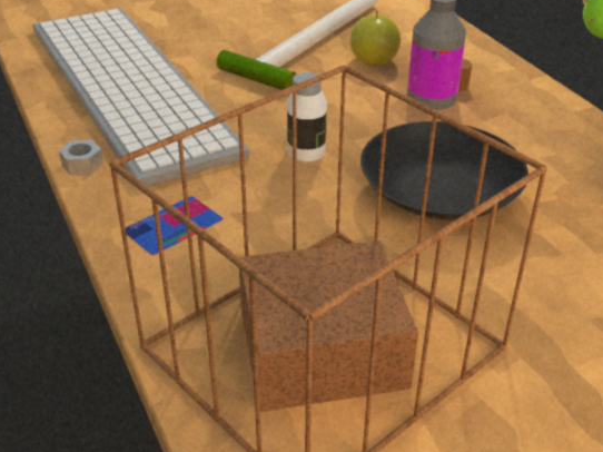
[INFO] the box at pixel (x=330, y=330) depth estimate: 605 mm
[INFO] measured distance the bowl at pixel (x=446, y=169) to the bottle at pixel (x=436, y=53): 156 mm
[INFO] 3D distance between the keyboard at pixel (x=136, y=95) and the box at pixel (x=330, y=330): 500 mm
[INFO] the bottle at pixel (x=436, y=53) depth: 953 mm
